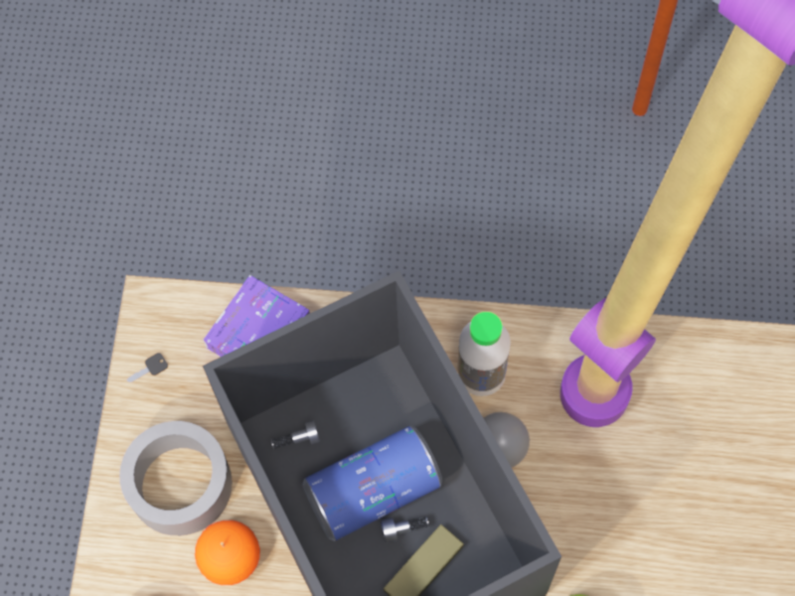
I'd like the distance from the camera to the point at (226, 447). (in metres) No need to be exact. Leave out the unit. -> 1.4
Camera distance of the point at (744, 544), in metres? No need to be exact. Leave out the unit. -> 1.4
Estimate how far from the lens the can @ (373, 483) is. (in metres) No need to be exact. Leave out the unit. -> 1.3
